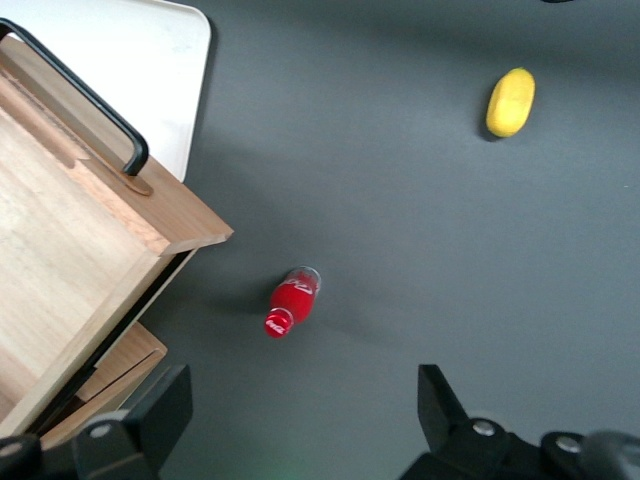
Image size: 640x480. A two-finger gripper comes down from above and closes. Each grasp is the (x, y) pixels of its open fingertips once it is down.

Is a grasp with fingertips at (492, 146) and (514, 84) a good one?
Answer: No

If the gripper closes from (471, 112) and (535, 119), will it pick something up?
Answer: Yes

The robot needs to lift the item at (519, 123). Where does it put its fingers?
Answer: [[478, 99], [534, 109]]

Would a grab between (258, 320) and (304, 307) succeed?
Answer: Yes

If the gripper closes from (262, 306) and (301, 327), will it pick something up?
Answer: Yes

